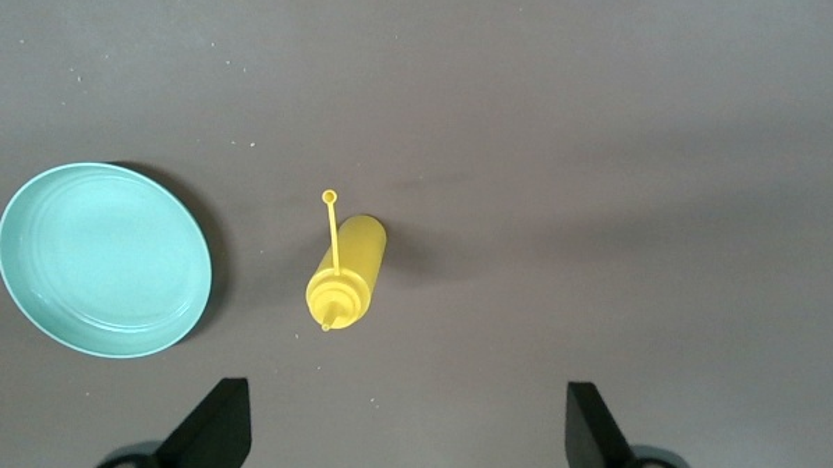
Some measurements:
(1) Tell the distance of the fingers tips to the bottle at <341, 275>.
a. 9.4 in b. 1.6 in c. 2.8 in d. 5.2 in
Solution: a.
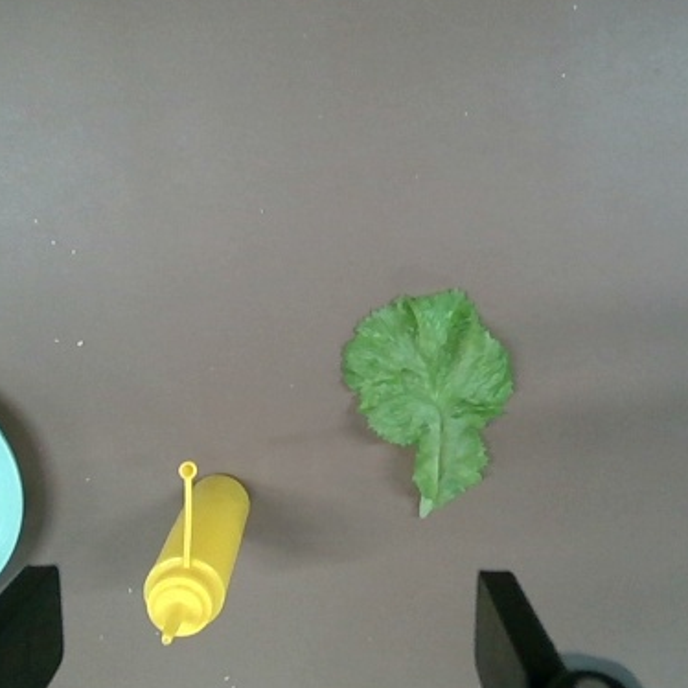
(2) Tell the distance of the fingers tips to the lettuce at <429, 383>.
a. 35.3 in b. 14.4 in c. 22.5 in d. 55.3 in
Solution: b.
